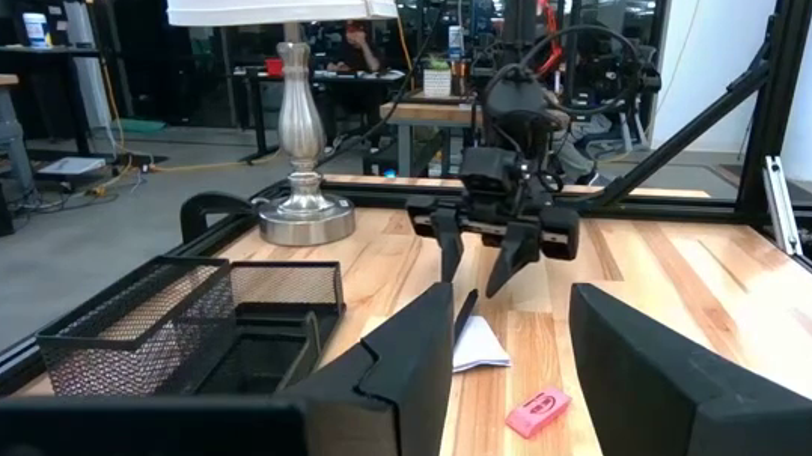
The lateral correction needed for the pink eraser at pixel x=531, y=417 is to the right.
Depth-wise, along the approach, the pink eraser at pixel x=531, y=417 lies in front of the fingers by 17.3 cm.
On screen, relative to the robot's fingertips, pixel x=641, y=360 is lower.
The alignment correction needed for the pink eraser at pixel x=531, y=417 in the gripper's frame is 3.0 cm to the right and 18.6 cm down.
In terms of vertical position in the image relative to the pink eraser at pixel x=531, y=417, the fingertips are further up.
